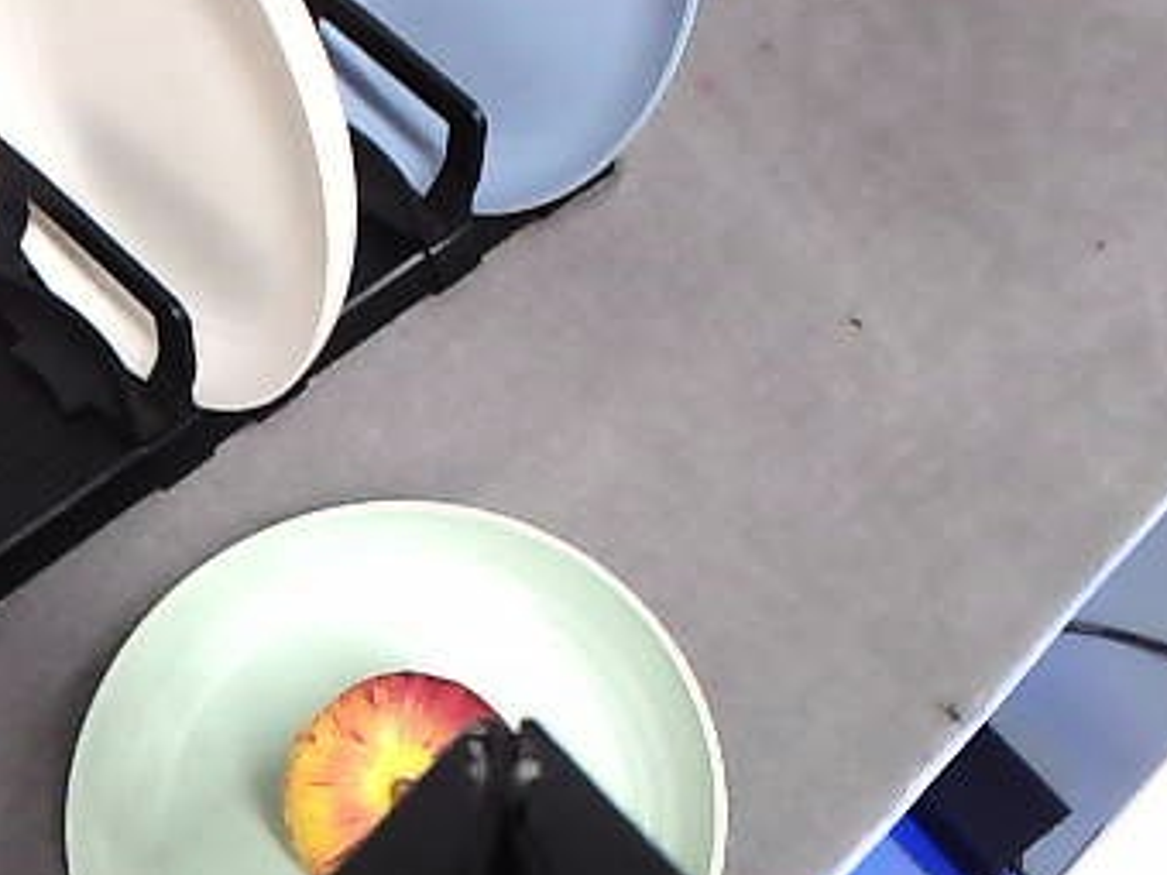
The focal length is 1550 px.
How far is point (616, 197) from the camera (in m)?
0.623
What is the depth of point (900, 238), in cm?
62.0
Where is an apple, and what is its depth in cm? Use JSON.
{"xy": [365, 749], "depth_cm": 43.6}
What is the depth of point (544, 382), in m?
0.578
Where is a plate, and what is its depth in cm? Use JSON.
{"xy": [121, 25], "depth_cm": 51.5}
